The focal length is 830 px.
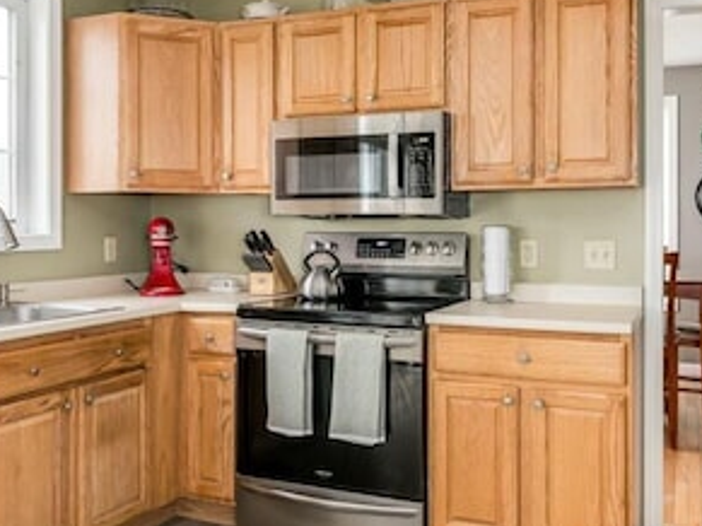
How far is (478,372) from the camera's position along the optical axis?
292 centimetres

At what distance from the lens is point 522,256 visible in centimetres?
344

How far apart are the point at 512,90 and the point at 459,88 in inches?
8.4

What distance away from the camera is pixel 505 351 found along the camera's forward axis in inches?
114

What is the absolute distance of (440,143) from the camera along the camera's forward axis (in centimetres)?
323

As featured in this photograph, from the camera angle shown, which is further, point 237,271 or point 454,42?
point 237,271

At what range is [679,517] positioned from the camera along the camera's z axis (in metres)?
3.55

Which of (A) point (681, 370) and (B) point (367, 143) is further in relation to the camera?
(A) point (681, 370)

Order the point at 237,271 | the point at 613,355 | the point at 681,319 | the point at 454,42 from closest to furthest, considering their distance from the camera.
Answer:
the point at 613,355, the point at 454,42, the point at 237,271, the point at 681,319

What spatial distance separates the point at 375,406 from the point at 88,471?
105 cm

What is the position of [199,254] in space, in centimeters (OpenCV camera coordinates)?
(-76, -4, 412)

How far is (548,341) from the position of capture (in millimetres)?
2827

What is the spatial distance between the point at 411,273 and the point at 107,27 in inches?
66.6

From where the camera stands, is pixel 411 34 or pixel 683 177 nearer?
pixel 411 34

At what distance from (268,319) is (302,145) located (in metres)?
0.79

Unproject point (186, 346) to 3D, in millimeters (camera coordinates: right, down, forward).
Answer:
(-678, 342, 3427)

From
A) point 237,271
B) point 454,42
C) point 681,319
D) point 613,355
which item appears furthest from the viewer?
point 681,319

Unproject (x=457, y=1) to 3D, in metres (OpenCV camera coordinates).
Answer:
(0.42, -1.03, 3.24)

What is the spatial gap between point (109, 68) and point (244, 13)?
2.19 feet

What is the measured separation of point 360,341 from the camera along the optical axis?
3.01 meters

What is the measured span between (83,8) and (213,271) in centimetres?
136

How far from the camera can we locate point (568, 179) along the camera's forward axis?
311 centimetres

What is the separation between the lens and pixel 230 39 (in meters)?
3.70
